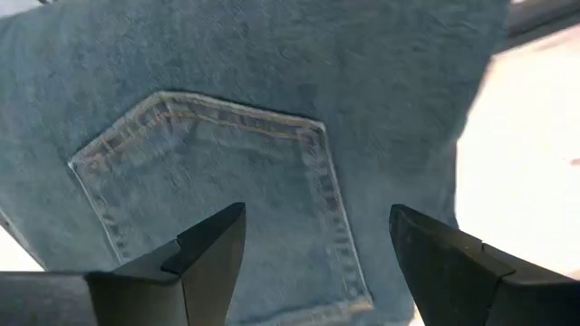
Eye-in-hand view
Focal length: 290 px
Is the denim at 188,107 leftward or rightward of the gripper?
left

Along the approach direction, how far must the gripper still advance to reach the back pocket at 198,153? (Unit: mm)
43 millimeters

what correction lines the end effector up with the back pocket at 198,153? horizontal and vertical
(Unit: mm)
left: 58 millimeters, up: 11 millimeters

Robot self-check: advance 60 millimeters in gripper direction; still short of the denim at 188,107? (yes/no)
no

